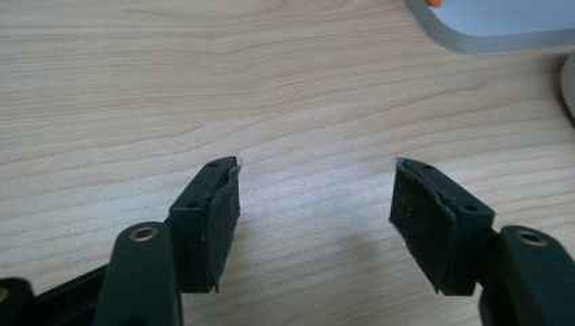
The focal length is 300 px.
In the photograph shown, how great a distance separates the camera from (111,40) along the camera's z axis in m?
0.161

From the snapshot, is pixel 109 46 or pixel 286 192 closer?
pixel 286 192

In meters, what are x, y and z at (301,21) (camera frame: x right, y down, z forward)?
(0.009, -0.089, 0.184)

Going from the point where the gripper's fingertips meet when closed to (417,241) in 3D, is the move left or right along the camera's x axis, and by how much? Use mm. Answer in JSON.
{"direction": "right", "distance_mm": 27}

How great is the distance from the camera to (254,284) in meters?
0.104

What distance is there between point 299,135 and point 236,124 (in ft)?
0.098

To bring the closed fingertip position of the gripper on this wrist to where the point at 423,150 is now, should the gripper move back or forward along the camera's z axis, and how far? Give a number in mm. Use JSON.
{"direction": "forward", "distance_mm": 27}

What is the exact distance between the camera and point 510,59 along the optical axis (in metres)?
0.183

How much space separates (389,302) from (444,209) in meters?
0.051

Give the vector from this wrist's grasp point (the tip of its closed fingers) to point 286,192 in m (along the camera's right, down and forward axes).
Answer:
(-0.010, 0.005, 0.010)

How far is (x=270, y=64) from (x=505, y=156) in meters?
0.128

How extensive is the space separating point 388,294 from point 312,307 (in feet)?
0.093

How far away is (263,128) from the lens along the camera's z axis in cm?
13.9

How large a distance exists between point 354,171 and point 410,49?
0.098m

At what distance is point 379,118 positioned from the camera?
0.487 ft

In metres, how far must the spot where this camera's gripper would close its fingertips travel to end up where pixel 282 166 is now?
0.021

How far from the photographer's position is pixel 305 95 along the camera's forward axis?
0.152 metres

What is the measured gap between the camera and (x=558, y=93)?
6.68 inches

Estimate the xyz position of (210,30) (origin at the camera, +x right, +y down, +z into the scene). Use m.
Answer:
(-0.045, -0.078, 0.172)

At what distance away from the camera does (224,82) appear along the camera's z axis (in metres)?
0.152

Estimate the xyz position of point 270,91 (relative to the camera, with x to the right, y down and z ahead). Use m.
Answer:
(-0.009, -0.037, 0.151)

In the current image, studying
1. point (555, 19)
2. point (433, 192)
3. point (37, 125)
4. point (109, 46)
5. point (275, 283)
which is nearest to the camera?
point (433, 192)

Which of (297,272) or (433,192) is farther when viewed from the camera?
(297,272)

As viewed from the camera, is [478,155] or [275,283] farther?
[478,155]

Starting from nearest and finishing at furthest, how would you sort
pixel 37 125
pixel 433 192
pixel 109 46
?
1. pixel 433 192
2. pixel 37 125
3. pixel 109 46

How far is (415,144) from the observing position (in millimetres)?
142

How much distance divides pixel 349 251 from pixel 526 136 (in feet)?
0.384
